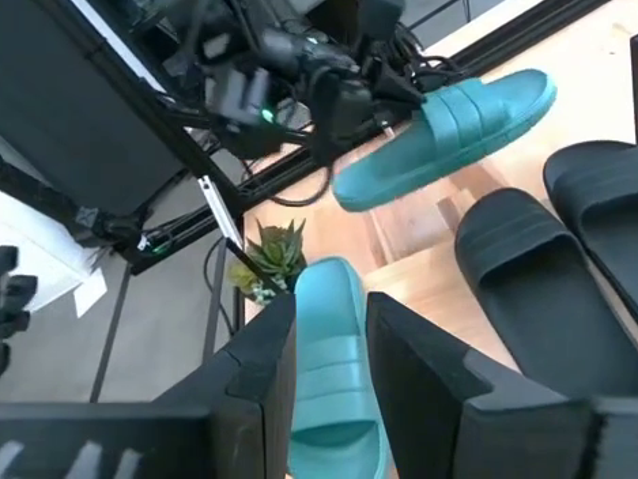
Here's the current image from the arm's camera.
1. Which way is the teal slide at pixel (338, 447) from the fingertips, left or right, and how far? Measure in millimetres. Digits only. Use signs: + is right.
29
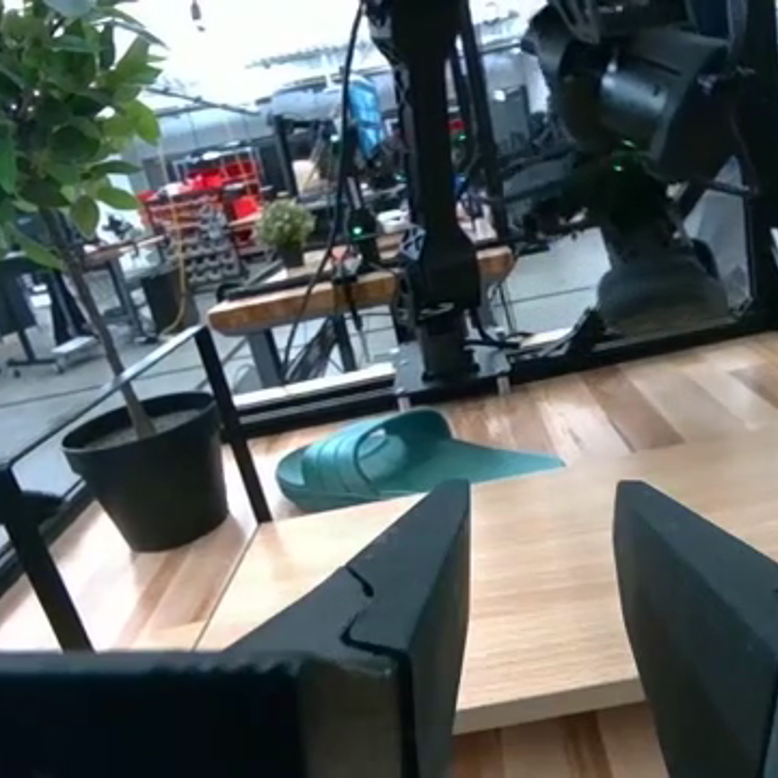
2. Which way is the teal slide from the fingertips, left or right, and how far? Measure in millimetres. Digits only. Positive means right.
-92
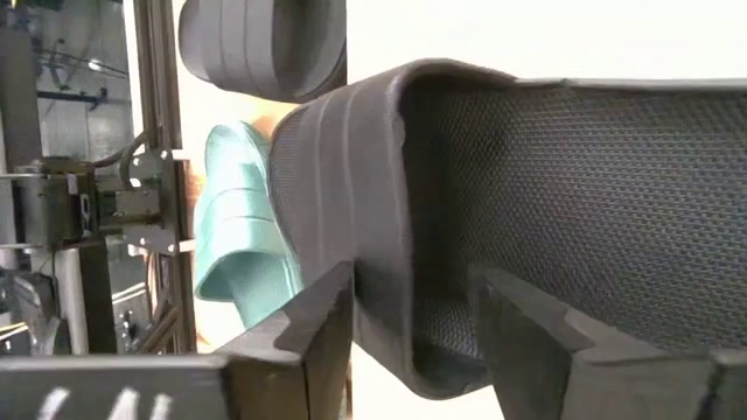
3. Which way is the black slide at pixel (260, 46) from the fingertips, left or right, and how far? Measure in millimetres. Digits only. Count right as positive.
-85
